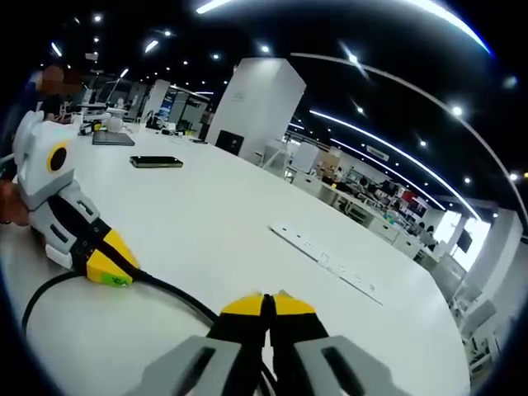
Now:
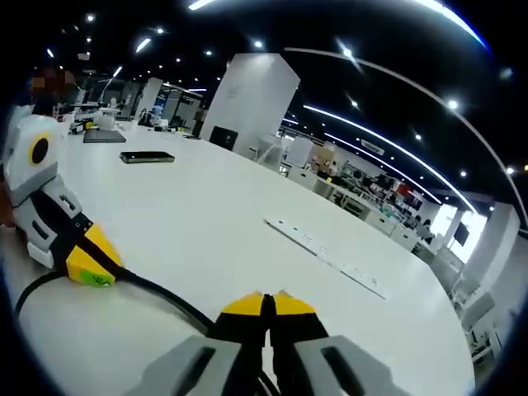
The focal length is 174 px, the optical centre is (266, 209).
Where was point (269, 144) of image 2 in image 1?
[275, 150]
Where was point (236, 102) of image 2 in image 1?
[242, 107]
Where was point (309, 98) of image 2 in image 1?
[315, 103]
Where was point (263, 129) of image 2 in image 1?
[269, 134]
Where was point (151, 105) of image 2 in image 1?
[158, 106]
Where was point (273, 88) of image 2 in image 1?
[279, 93]
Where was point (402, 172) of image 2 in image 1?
[406, 178]
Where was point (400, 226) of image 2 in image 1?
[403, 233]
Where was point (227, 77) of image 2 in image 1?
[234, 81]
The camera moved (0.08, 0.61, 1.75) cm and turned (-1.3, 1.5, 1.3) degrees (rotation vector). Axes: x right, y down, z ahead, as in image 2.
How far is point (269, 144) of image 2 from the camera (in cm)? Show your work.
Same point in image 1: (275, 150)
Lens distortion: small
With the camera's turn undone = (275, 150) rotated by (1.3, -1.5, -1.3) degrees = (269, 145)
Shift in y = 145 - 144 = 1 px, too small to triangulate
Depth by eye: about 230.5 cm
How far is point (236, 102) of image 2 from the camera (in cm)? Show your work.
Same point in image 1: (242, 107)
Lens distortion: too large to triangulate
Depth by eye: about 227.7 cm
